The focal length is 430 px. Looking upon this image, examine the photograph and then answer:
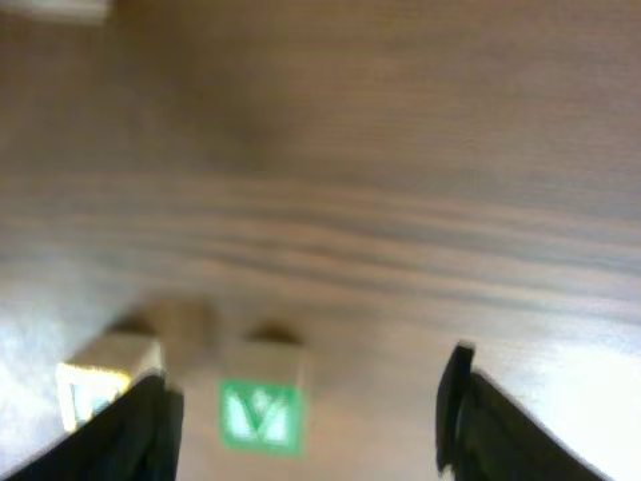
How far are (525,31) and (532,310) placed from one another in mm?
96

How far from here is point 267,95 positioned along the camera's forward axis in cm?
15.1

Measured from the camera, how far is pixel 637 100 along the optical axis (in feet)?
0.48

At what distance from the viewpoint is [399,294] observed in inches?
6.57

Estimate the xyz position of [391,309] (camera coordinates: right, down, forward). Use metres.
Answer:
(0.027, 0.026, 0.169)

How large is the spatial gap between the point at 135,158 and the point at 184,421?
0.384ft

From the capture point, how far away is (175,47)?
0.486 feet

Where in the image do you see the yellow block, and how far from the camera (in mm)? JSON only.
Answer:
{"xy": [102, 388], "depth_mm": 152}

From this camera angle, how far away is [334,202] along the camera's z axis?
0.16 m

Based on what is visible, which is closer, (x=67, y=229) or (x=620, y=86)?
(x=620, y=86)

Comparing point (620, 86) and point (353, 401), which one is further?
point (353, 401)

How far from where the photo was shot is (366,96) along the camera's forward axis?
0.490ft

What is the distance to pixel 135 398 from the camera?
7.3 cm

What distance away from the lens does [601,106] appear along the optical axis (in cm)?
14.6

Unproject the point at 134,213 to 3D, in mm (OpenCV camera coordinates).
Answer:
(-73, -11, 165)

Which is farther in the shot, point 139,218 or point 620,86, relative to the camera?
point 139,218

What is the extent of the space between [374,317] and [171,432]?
0.324ft
